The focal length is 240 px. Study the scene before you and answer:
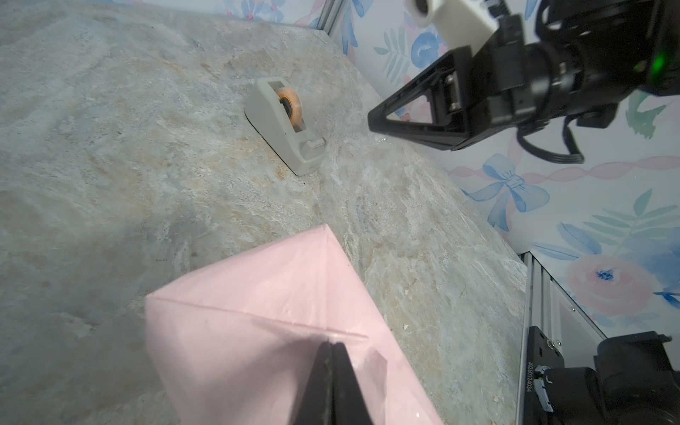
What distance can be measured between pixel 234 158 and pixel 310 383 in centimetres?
26.8

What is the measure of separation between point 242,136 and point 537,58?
300 mm

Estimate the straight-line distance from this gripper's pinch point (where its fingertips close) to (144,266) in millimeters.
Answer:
183

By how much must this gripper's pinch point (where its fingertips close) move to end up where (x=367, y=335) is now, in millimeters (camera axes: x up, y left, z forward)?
(0, -16, 15)

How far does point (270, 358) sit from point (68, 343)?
0.548 ft

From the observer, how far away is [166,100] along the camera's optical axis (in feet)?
0.913

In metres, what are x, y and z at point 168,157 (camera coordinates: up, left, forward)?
(0.057, 0.171, 0.246)

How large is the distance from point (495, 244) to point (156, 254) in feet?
1.924

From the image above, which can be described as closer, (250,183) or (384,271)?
(250,183)

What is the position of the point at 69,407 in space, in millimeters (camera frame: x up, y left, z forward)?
(-107, 159, 143)

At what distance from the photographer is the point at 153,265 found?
0.197 metres

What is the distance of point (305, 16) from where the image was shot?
577mm

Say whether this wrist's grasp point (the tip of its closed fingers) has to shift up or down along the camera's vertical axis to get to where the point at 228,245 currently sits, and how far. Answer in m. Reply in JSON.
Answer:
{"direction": "up", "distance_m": 0.025}

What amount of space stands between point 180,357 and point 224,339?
0.015m

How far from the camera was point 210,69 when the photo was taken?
33.6 centimetres

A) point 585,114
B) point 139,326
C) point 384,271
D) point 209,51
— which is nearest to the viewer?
point 139,326

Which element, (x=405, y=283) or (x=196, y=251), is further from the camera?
(x=405, y=283)

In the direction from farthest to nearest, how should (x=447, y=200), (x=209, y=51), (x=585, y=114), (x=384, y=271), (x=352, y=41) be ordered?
(x=352, y=41) > (x=447, y=200) > (x=209, y=51) > (x=384, y=271) > (x=585, y=114)

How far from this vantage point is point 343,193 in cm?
35.0

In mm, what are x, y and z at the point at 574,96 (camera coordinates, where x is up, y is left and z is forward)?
(88, -188, 186)

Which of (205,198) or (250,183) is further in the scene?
(250,183)

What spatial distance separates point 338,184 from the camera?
1.165 ft

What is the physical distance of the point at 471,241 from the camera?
1.537 ft

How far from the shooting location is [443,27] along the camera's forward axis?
20.7 centimetres

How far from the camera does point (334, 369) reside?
7.7cm

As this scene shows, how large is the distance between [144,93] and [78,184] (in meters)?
0.126

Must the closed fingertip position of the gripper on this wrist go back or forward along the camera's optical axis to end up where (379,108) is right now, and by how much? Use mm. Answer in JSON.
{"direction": "forward", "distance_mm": 115}
